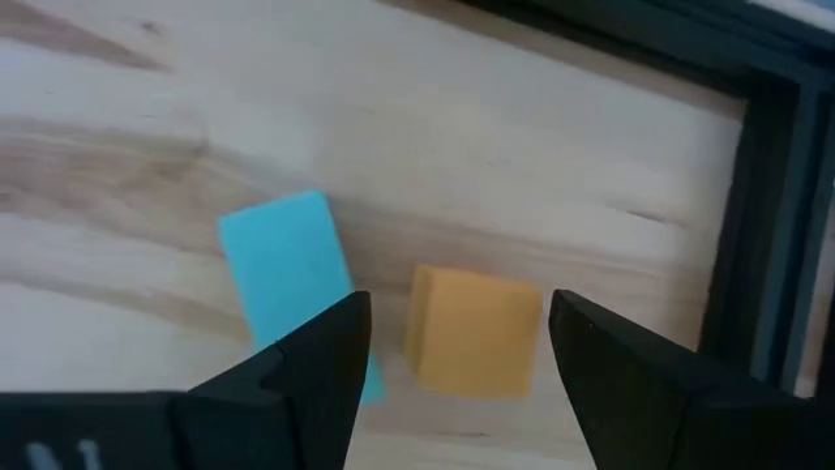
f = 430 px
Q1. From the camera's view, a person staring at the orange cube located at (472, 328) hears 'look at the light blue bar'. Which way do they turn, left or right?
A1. left

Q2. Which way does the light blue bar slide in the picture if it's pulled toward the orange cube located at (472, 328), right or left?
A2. right

